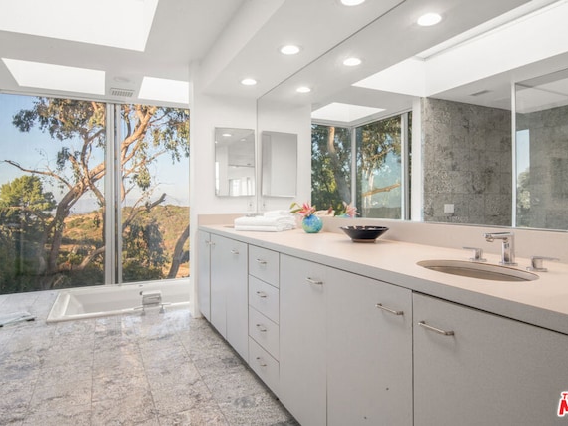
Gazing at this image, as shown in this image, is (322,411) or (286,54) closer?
(322,411)

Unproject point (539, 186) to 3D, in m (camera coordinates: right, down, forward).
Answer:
(0.93, -0.10, 1.32)

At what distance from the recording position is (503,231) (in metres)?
1.45

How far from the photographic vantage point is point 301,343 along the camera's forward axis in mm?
1569

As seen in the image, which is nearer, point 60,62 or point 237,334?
point 237,334

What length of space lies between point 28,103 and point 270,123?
8.82 feet

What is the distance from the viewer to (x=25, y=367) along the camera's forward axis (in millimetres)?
2320

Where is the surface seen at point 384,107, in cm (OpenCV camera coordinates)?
(55, -58, 202)

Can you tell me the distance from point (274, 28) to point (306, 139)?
34.8 inches

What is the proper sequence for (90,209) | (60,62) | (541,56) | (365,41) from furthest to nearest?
(90,209), (60,62), (365,41), (541,56)

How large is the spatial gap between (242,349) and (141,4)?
2.74 meters

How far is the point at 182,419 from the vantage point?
175cm

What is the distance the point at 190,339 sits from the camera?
9.16 ft

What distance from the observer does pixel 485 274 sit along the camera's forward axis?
1.29 m

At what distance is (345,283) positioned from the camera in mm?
1291

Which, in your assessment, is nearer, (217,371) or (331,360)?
(331,360)

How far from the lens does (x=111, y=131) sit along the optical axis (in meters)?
4.28

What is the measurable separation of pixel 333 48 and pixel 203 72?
1369 millimetres

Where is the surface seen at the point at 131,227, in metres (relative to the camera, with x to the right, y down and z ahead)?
(-1.83, 0.18, 4.42)

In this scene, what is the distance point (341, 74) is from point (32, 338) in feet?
9.76

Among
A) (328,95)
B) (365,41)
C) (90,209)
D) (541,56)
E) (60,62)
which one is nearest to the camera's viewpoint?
(541,56)

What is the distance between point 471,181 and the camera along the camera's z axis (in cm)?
153

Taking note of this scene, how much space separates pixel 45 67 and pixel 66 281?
2.30 m
